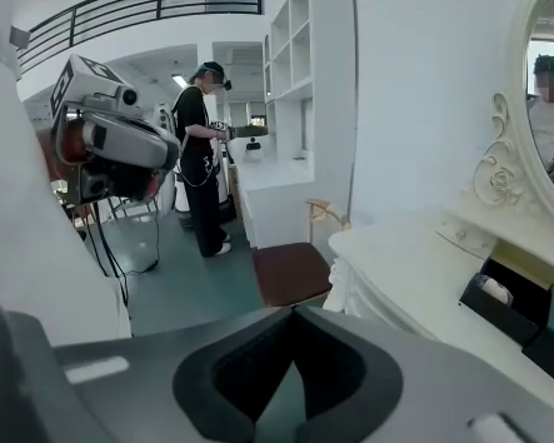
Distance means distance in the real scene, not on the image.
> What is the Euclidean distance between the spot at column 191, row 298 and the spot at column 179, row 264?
My estimate is 0.53 m.
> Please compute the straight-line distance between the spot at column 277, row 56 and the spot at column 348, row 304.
I get 1.82 m.
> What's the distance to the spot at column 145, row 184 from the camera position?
The depth is 0.19 m.
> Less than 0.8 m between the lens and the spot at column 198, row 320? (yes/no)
No
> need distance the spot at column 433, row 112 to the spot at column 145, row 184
Approximately 0.90 m.
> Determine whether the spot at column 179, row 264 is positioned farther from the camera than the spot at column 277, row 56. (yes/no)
Yes
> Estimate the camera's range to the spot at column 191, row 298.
1.45 m, roughly.
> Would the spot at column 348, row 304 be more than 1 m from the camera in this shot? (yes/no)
No
